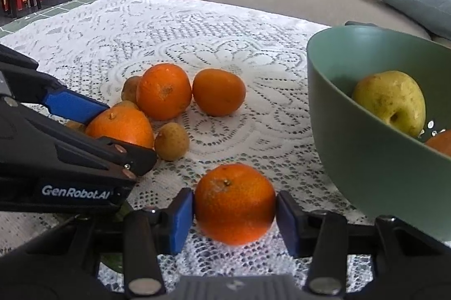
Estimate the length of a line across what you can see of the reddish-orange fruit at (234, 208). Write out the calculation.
Real size ≈ 3.7 cm
Edges: (234, 164), (234, 244)
Size in the image = 244 - 164 = 80 px
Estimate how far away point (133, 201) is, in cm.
18.0
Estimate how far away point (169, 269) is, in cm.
14.5
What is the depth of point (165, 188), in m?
0.192
